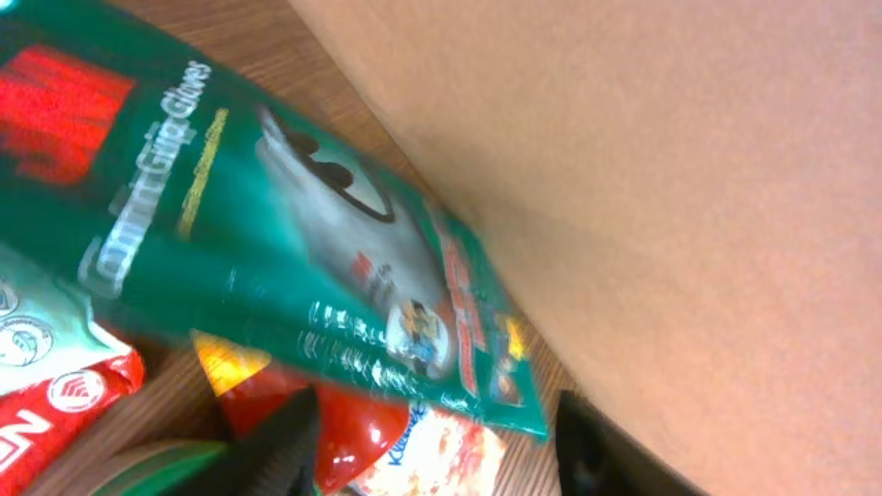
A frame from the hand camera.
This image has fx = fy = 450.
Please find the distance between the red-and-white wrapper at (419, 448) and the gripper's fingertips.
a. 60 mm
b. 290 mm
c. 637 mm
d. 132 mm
d

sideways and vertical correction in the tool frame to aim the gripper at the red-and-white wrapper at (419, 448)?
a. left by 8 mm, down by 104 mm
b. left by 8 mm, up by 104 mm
a

